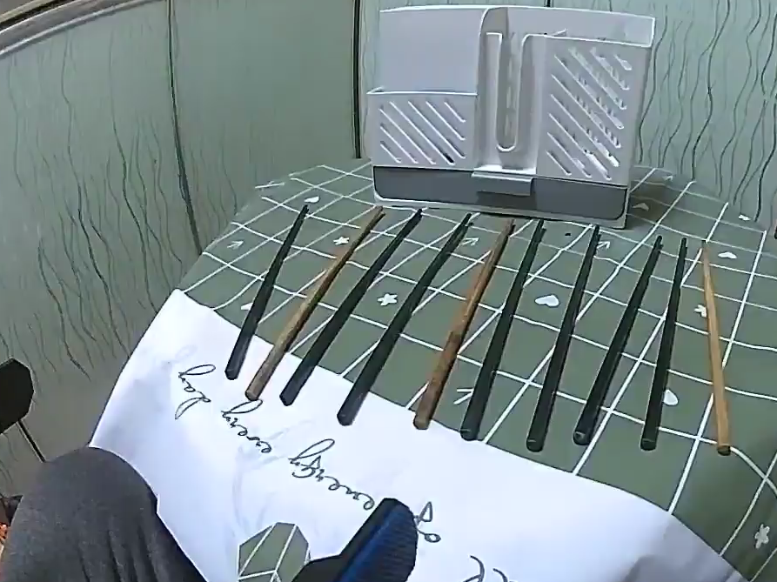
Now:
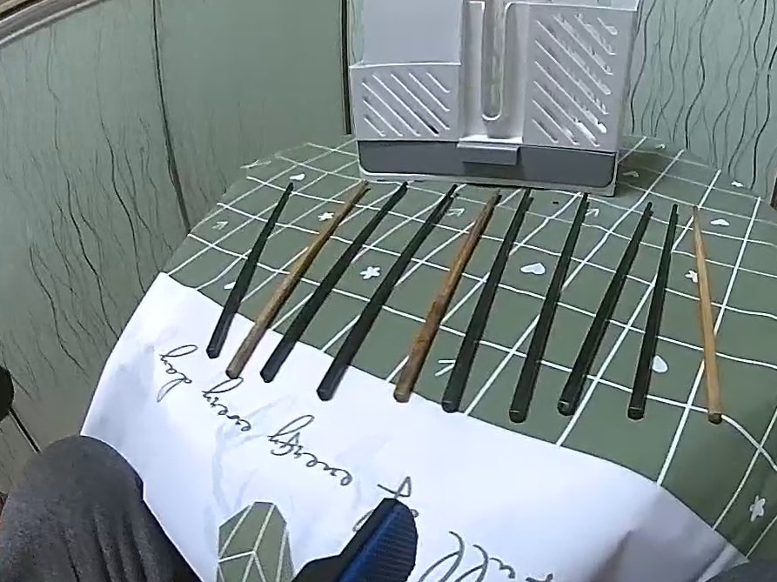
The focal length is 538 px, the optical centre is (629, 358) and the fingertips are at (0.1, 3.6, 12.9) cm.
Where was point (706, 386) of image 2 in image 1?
[715, 419]
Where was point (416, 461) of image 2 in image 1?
[436, 487]
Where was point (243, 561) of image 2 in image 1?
[263, 580]
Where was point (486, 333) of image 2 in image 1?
[503, 363]
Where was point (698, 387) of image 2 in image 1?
[707, 420]
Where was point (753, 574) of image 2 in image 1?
out of view
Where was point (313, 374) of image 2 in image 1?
[333, 399]
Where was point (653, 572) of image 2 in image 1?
out of view
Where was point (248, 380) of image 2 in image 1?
[267, 402]
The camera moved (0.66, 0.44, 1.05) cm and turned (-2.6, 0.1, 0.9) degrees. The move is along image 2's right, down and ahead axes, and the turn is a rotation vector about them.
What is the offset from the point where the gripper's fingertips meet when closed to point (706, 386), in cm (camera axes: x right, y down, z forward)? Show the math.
Same point in image 1: (715, 419)
Lens distortion: small
With the camera's turn undone = (715, 419) rotated by (2.6, -0.1, -0.9) degrees = (714, 393)
Disparity in x = 714 - 706 = 8 px, too small to triangulate
Estimated depth ≈ 27.5 cm
Right of the camera = (x - centre x) * depth / focal length = (706 - 629) * 27.5 / 538 = 3.9 cm
Down from the camera = (y - centre y) * depth / focal length = (386 - 358) * 27.5 / 538 = 1.4 cm
Offset = (right, down, depth) - fingertips = (3.9, 1.4, 27.5) - (0.1, 3.6, 12.9) = (3.8, -2.2, 14.6) cm
If I closed now, would that point be between the fingertips? no
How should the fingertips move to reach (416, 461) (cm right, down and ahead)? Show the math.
Same point in image 1: (436, 487)
Lens distortion: too large to triangulate
Estimated depth ≈ 21.7 cm
Right of the camera ≈ -9.2 cm
Down from the camera ≈ 4.5 cm
Offset = (right, down, depth) - fingertips = (-9.2, 4.5, 21.7) - (0.1, 3.6, 12.9) = (-9.3, 0.9, 8.8) cm
If I closed now, would that point be between the fingertips? no
